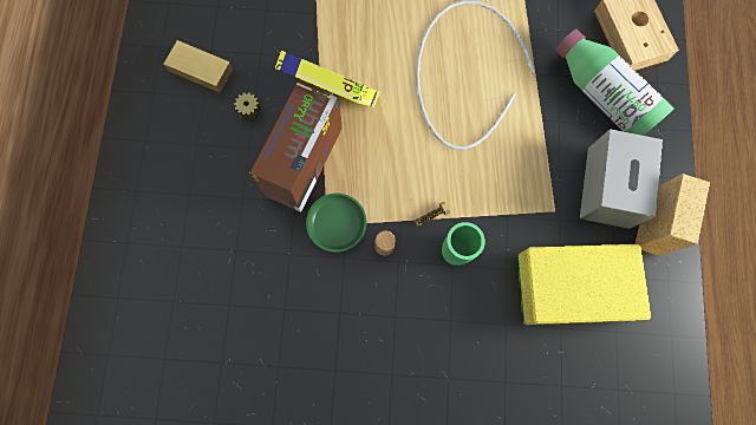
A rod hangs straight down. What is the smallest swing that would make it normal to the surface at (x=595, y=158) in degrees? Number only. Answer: 90
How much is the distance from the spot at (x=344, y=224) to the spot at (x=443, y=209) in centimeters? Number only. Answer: 10.3
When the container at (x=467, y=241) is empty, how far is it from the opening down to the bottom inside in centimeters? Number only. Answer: 5.3
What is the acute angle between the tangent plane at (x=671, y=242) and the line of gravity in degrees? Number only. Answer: 1
